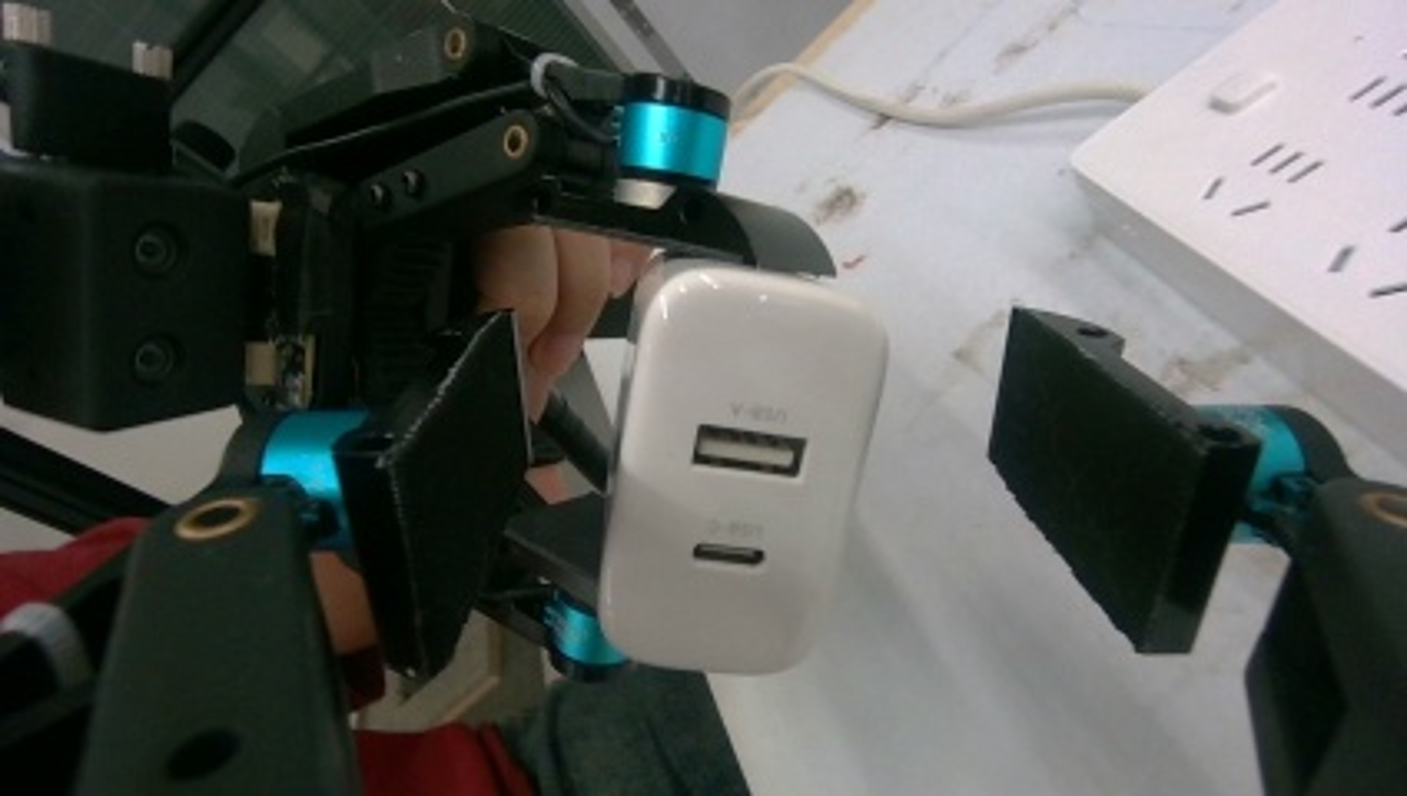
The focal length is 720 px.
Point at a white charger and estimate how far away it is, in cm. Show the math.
Position in the image: (758, 349)
Edges: (708, 669), (768, 272)
Size in the image = sqrt((768 - 708)^2 + (669 - 272)^2) = 402 px
True size: about 5.0 cm
Depth = focal length * true size / size in the image = 720 * 5.0 / 402 = 9.0 cm
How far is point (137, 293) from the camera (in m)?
0.127
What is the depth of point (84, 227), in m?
0.118
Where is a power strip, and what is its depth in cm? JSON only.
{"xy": [1242, 174], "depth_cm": 19.1}
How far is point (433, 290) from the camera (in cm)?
15.8
